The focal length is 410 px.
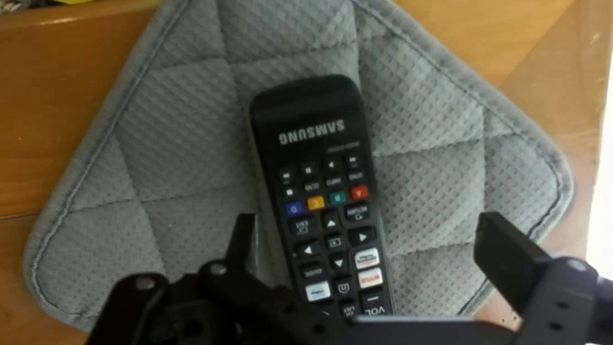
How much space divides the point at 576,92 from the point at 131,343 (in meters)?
0.212

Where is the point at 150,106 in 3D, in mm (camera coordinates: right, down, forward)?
(-67, -28, 172)

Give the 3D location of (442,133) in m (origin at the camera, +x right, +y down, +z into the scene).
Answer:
(0.062, -0.018, 0.190)

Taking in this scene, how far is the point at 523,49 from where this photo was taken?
7.40 inches

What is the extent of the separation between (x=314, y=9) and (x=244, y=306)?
12.0cm

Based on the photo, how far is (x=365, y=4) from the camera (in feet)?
0.542

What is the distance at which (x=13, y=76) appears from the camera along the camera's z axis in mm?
167

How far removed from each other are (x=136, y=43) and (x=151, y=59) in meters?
0.011

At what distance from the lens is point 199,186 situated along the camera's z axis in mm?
186

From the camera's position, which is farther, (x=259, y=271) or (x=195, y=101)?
(x=259, y=271)

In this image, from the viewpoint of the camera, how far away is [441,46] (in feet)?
0.572

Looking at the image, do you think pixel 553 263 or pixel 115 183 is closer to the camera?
pixel 553 263

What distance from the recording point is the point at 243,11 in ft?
0.530

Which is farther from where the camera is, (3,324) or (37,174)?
(3,324)

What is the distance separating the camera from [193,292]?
111 mm

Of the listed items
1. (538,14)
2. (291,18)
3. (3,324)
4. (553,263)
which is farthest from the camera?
(3,324)

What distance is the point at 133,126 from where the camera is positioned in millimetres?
174

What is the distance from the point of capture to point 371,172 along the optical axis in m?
0.176

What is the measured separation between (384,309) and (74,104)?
0.549 feet

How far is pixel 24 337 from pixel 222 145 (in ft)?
0.493

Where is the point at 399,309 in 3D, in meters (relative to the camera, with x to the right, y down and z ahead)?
(0.050, 0.073, 0.220)

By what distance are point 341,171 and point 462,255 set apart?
0.088m

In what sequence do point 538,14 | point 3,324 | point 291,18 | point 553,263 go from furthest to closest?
point 3,324
point 538,14
point 291,18
point 553,263
